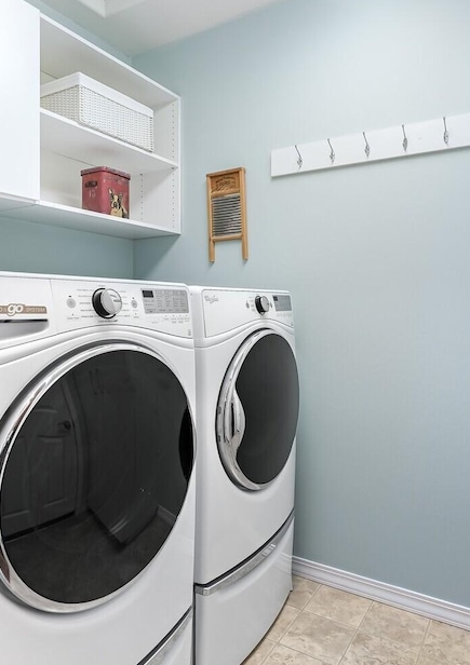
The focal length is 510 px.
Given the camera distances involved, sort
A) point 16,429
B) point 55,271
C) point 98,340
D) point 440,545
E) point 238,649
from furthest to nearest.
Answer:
point 55,271 > point 440,545 > point 238,649 > point 98,340 > point 16,429

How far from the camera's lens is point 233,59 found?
2387 millimetres

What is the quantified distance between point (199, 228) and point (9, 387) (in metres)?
1.73

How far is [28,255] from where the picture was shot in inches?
86.7

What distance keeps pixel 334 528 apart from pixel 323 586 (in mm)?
258

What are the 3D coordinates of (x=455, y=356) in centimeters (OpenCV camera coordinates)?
(84, 9, 193)

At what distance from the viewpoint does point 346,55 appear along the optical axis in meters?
2.11

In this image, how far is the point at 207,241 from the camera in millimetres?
2493

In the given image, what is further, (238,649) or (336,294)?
(336,294)

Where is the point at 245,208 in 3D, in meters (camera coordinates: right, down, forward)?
(0.05, -0.59, 2.37)

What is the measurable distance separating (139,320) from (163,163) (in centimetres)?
153

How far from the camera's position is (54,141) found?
2148 millimetres

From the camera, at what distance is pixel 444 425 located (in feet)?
6.42

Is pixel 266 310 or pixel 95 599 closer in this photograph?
pixel 95 599

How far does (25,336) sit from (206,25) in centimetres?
211

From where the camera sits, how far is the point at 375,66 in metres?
2.05

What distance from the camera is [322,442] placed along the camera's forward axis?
2.22 meters

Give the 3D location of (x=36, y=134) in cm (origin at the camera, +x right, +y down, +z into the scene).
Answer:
(-68, -68, 172)

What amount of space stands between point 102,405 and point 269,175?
156 centimetres

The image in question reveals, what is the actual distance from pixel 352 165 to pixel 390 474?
1283mm

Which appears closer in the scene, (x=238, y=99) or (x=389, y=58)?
(x=389, y=58)

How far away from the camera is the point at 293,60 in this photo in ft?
7.31

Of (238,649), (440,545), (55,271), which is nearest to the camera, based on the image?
(238,649)
